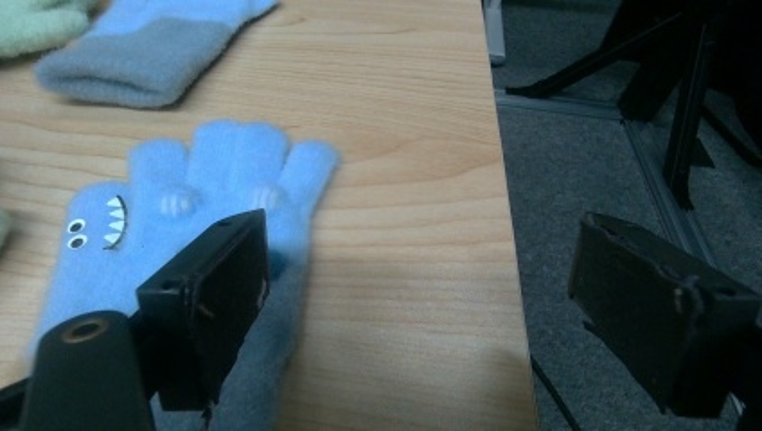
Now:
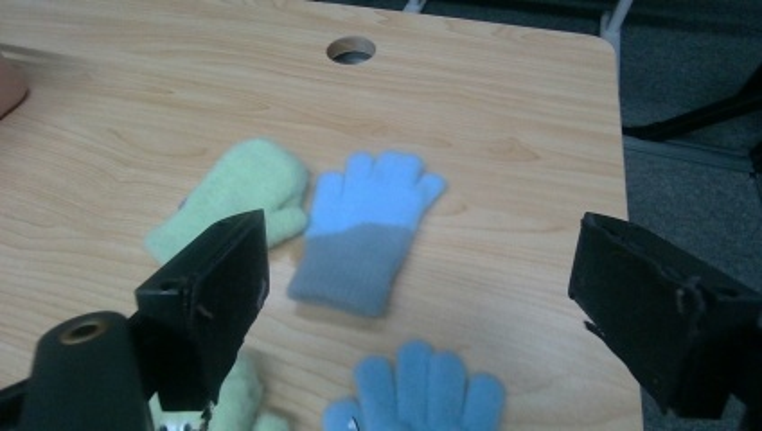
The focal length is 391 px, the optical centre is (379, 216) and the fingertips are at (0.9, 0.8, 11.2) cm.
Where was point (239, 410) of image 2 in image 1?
out of view
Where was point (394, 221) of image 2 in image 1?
[207, 18]
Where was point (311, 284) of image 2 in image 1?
[84, 59]
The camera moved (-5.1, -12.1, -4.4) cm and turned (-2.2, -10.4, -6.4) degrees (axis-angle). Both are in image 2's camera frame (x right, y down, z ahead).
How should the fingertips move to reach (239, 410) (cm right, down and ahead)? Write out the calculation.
Match in image 1: out of view, so can't triangulate
Depth ≈ 17.7 cm
Right of the camera = (x - centre x) × depth / focal length = (239 - 379) × 17.7 / 391 = -6.3 cm
Down from the camera = (y - centre y) × depth / focal length = (410 - 216) × 17.7 / 391 = 8.8 cm
Offset = (right, down, depth) - fingertips = (-6.3, 8.8, 17.7) - (0.9, 0.8, 11.2) = (-7.2, 8.0, 6.5) cm
Between the fingers? no
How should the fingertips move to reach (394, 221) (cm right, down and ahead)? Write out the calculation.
Match in image 1: (207, 18)
Lens distortion: small
Corrected for the turn = (207, 18) rotated by (2.2, 10.4, 6.4) degrees = (306, -3)
Disparity in y = -3 - 221 = -224 px
Pixels from centre = -3 - 216 = -219 px
Depth = (focal length × move down - pixels from centre × move ahead) / disparity = (391 × (-12.1) - (-219) × (-4.4)) / (-224) = (-4731.1 - 963.6) / (-224) = -5694.7 / (-224) = 25.4 cm
Right of the camera = (x - centre x) × depth / focal length = (394 - 379) × 25.4 / 391 = 1.0 cm
Down from the camera = (y - centre y) × depth / focal length = (221 - 216) × 25.4 / 391 = 0.3 cm
Offset = (right, down, depth) - fingertips = (1.0, 0.3, 25.4) - (0.9, 0.8, 11.2) = (0.1, -0.5, 14.2) cm
Between the fingers? no
